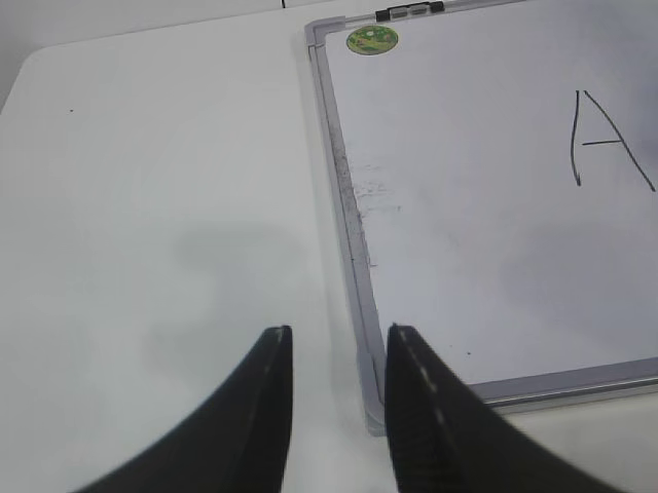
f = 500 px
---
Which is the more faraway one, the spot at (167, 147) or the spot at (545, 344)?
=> The spot at (167, 147)
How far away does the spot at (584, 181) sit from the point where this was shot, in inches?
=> About 15.7 inches
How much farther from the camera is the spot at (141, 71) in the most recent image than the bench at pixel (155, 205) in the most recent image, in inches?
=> About 5.2 inches
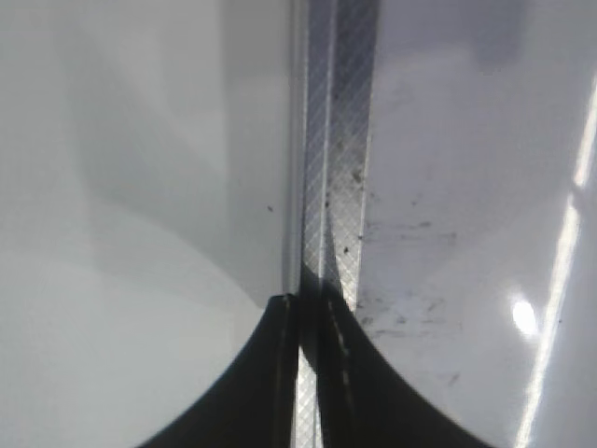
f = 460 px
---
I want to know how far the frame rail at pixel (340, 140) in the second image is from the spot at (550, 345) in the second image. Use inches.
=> About 4.3 inches
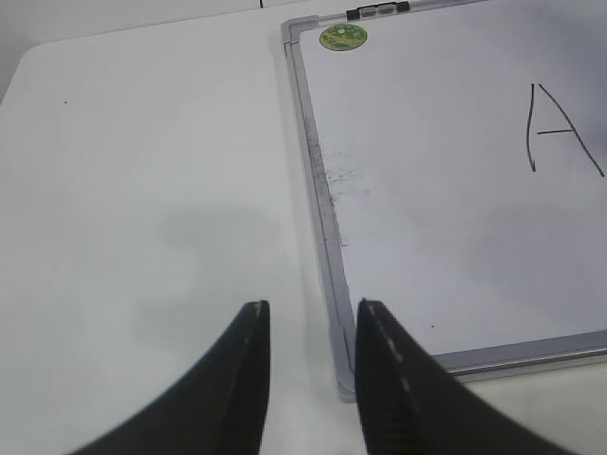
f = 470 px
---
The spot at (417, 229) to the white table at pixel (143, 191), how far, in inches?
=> About 9.9 inches
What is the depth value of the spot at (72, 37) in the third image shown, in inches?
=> About 24.5 inches
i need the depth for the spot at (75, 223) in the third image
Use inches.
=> About 16.5 inches
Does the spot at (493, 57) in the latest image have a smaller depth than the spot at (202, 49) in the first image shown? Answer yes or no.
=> Yes
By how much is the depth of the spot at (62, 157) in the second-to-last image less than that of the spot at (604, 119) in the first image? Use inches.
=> 12.8 inches
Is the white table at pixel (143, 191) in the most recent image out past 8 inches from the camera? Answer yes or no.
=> Yes
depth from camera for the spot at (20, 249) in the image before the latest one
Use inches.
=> About 4.8 inches
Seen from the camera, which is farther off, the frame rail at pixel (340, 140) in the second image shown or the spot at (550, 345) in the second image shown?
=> The spot at (550, 345) in the second image shown
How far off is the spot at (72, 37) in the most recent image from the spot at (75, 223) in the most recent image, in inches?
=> About 13.1 inches
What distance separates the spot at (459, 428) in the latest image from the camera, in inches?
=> About 2.6 inches
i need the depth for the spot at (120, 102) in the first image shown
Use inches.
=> About 21.1 inches
